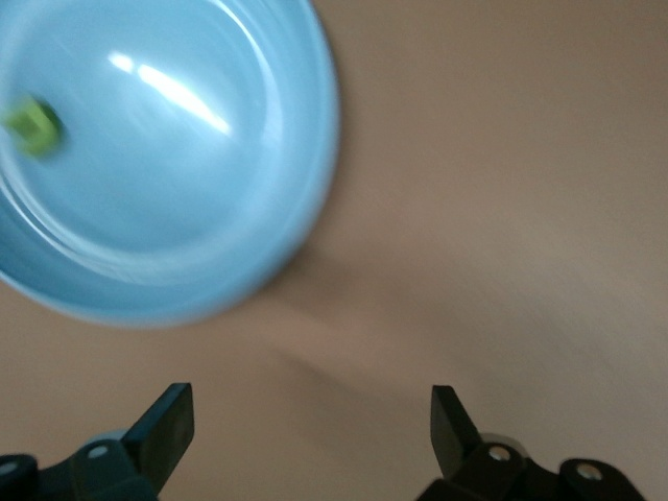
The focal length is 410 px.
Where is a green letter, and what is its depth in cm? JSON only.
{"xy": [32, 123], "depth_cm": 19.9}
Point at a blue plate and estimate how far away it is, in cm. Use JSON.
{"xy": [157, 157], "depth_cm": 20.4}
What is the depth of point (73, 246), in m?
0.21
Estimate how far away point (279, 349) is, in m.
0.23
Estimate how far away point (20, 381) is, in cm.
22.9
